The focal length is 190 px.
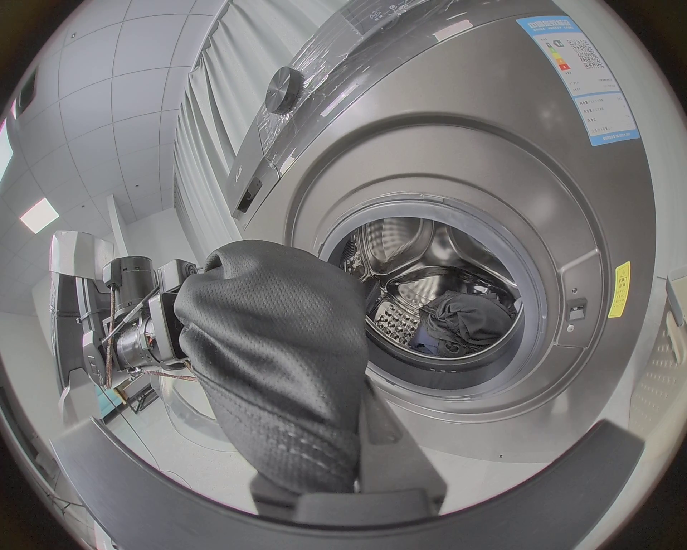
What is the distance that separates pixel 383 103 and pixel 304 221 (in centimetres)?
18.3

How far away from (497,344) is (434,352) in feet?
0.453

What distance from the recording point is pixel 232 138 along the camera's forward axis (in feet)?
3.199

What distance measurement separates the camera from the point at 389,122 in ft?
0.439

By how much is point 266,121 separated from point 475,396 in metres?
0.503

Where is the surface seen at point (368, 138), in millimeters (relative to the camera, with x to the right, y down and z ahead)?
(23, -130, 154)

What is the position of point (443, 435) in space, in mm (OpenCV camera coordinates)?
(216, 351, 295)

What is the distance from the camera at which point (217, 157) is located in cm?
110.9

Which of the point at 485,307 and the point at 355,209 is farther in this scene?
the point at 485,307

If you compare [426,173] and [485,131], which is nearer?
[485,131]

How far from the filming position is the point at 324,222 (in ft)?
0.814

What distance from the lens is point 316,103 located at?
0.503ft

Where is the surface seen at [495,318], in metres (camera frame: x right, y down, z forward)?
(0.275, 0.081, 0.280)

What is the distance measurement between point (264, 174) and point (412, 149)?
0.725 ft

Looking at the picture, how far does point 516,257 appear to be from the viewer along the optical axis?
4.89 inches

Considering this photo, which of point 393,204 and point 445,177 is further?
point 393,204

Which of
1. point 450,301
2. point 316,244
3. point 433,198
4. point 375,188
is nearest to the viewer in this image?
point 433,198

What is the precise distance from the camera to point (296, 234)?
0.965 ft

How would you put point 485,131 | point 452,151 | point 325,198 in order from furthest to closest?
point 325,198, point 452,151, point 485,131

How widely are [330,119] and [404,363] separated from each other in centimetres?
40.9

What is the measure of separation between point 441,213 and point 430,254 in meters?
0.323

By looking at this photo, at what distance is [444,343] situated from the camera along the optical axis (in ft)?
1.088

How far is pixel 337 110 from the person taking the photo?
149mm
